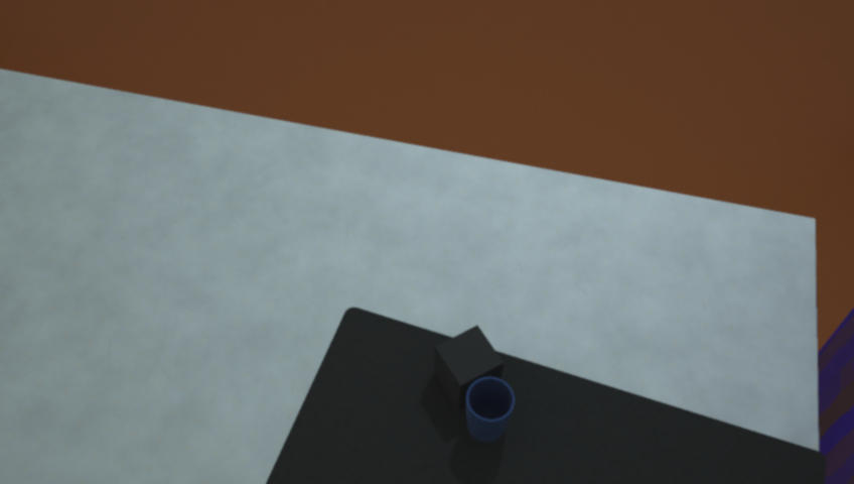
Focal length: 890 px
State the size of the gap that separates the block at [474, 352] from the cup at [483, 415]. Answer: 0.5 cm
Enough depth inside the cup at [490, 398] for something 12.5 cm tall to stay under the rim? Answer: no
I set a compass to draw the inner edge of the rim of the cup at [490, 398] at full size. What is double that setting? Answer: 4.9 cm
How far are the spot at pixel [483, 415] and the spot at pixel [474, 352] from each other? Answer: 8.1 cm
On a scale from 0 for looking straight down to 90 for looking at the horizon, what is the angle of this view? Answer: 35 deg
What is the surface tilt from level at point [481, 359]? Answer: 0 deg
